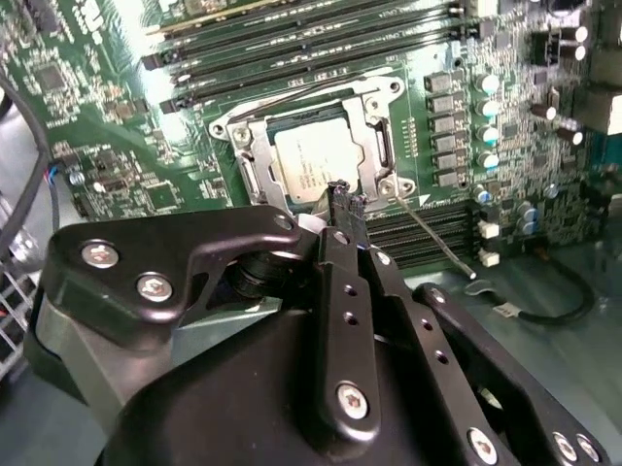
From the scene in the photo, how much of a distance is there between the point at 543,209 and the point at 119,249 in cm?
23.4

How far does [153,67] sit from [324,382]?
16.9 cm

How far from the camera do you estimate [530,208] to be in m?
0.220

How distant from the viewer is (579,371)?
17.3 centimetres

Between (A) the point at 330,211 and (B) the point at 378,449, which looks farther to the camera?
(A) the point at 330,211

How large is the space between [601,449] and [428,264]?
163 millimetres

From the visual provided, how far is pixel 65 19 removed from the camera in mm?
179

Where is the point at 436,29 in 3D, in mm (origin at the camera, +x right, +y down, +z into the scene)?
(60, -94, 179)

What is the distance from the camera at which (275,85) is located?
19.2 centimetres

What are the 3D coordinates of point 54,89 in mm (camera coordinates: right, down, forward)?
(-130, -72, 194)

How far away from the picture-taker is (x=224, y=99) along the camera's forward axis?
196 millimetres

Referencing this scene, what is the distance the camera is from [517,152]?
0.211 m

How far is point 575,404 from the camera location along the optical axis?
16.1 centimetres

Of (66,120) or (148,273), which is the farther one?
(66,120)

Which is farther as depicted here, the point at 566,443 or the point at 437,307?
the point at 437,307

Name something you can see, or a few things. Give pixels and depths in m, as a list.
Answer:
- cpu cover [259, 155]: 0.204 m

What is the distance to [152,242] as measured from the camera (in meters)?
0.082

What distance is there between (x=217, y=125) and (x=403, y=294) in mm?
140
